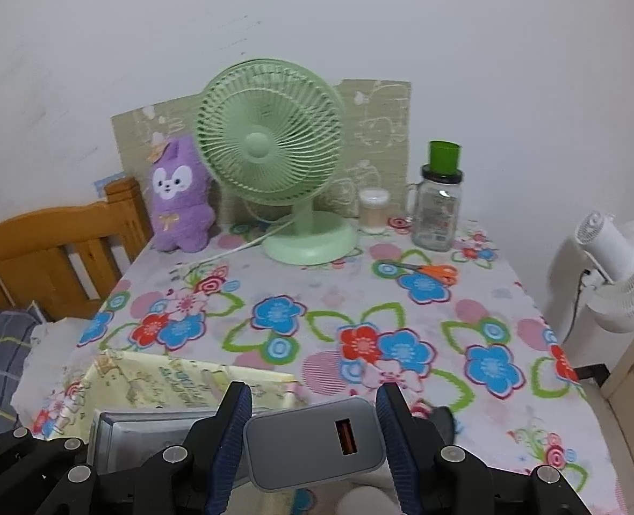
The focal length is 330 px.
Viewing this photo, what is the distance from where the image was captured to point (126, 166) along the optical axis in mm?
630

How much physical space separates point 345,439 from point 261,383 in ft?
0.528

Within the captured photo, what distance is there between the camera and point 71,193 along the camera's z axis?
0.649m

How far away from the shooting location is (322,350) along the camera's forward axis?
1.271ft

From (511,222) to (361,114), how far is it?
0.426 meters

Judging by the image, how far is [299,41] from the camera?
1.681 ft

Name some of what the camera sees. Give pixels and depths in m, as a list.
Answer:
- wooden headboard [48, 251]: 0.691 m
- green fan [271, 149]: 0.408 m
- orange USB port [346, 437]: 0.098 m
- box [156, 375]: 0.265 m
- flowered tablecloth [370, 316]: 0.437 m

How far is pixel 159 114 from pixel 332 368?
58.4cm

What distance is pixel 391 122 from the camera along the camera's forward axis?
59.4 cm

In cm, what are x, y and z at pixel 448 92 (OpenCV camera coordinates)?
(25.0, -33.0, 55.1)

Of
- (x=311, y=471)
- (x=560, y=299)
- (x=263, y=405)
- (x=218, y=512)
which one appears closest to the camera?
(x=218, y=512)

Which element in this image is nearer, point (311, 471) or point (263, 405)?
point (311, 471)

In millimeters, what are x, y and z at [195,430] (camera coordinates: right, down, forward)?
(-37, 50, 84)

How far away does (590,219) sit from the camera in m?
0.556

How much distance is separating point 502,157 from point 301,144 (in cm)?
46.6

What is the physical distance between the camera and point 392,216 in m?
0.691

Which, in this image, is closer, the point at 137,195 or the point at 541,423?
the point at 541,423

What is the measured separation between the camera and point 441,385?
332 millimetres
